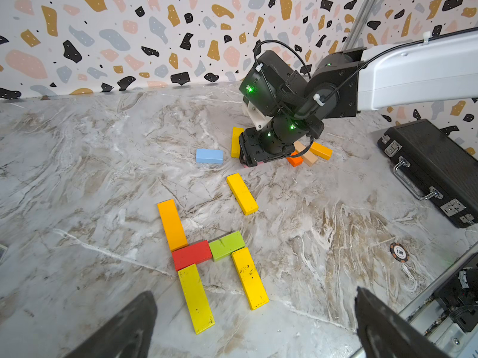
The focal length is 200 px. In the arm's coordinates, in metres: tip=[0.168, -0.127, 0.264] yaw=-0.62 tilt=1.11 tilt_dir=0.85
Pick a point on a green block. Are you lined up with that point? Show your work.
Green block: pixel (223, 246)
Where the gripper would land if lowered straight down: (218, 330)
Error right in the image: about -0.005 m (as if seen from straight overhead; perspective puts the point's pixel right of the landing spot)
Error up in the image: about 0.113 m
Image right, in the arm's axes = (cos(yaw), sin(yaw)) = (cos(-0.62), sin(-0.62)) = (0.814, -0.581)
Image up, in the arm's axes = (-sin(yaw), cos(yaw)) = (0.581, 0.814)
Move = error right * image right + error up * image up = -0.005 * (0.814, -0.581) + 0.113 * (0.581, 0.814) = (0.062, 0.095) m
Goal = tip + move = (0.168, -0.127) + (0.062, 0.095) = (0.230, -0.032) m
Length of the move = sqrt(0.062^2 + 0.095^2) = 0.113 m
Lined up (within 0.02 m)? 0.113 >= 0.02, so no
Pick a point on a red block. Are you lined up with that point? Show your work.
Red block: pixel (195, 254)
Where the gripper would land if lowered straight down: (218, 330)
Error right in the image: about -0.050 m
Error up in the image: about 0.098 m
Image right, in the arm's axes = (cos(yaw), sin(yaw)) = (cos(-0.62), sin(-0.62)) = (0.814, -0.581)
Image up, in the arm's axes = (-sin(yaw), cos(yaw)) = (0.581, 0.814)
Move = error right * image right + error up * image up = -0.050 * (0.814, -0.581) + 0.098 * (0.581, 0.814) = (0.016, 0.109) m
Goal = tip + move = (0.168, -0.127) + (0.016, 0.109) = (0.184, -0.018) m
Length of the move = sqrt(0.016^2 + 0.109^2) = 0.110 m
Lined up (within 0.02 m)? 0.110 >= 0.02, so no
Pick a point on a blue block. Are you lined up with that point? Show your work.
Blue block: pixel (207, 155)
Where the gripper would land if lowered straight down: (218, 330)
Error right in the image: about -0.058 m
Error up in the image: about 0.304 m
Image right, in the arm's axes = (cos(yaw), sin(yaw)) = (cos(-0.62), sin(-0.62)) = (0.814, -0.581)
Image up, in the arm's axes = (-sin(yaw), cos(yaw)) = (0.581, 0.814)
Move = error right * image right + error up * image up = -0.058 * (0.814, -0.581) + 0.304 * (0.581, 0.814) = (0.129, 0.281) m
Goal = tip + move = (0.168, -0.127) + (0.129, 0.281) = (0.297, 0.154) m
Length of the move = sqrt(0.129^2 + 0.281^2) = 0.309 m
Lined up (within 0.02 m)? 0.309 >= 0.02, so no
